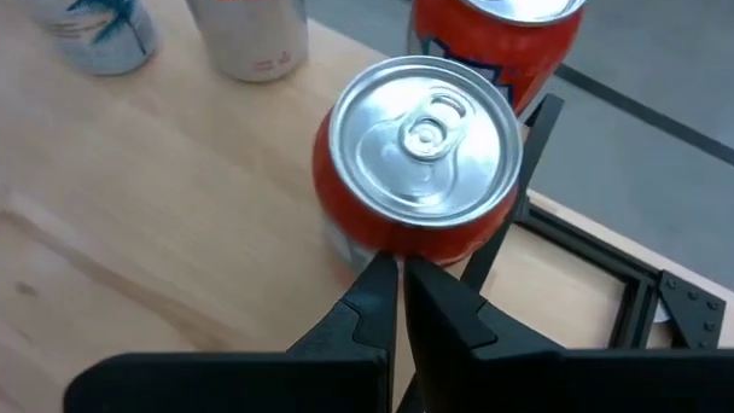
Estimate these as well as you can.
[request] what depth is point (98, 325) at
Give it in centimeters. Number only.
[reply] 33.4
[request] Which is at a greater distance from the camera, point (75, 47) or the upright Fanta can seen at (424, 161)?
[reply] point (75, 47)
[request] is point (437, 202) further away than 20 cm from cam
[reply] No.
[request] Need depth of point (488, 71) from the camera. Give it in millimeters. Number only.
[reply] 140
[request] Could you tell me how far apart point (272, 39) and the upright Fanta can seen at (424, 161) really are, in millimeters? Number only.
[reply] 158
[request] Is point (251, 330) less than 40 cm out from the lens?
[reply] Yes.
